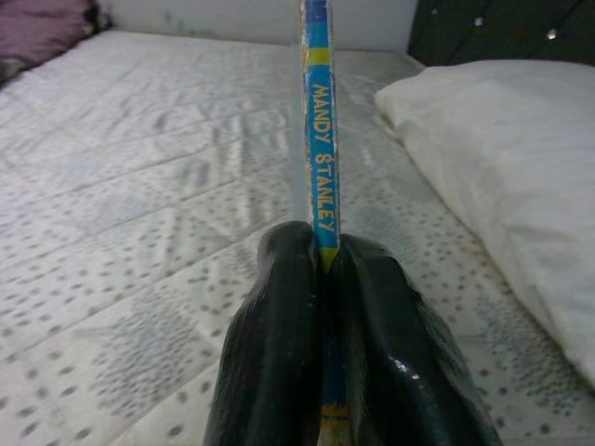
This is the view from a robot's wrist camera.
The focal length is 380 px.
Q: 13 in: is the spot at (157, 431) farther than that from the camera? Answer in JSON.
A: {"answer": false}
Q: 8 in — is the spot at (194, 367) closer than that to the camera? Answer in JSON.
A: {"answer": false}
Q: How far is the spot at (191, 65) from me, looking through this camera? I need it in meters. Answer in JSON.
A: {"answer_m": 0.997}
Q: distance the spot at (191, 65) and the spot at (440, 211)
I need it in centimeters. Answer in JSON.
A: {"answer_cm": 78.9}
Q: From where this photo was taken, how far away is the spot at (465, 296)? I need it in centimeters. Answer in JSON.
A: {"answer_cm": 37.2}
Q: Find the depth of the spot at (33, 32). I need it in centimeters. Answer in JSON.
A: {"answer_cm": 102.0}
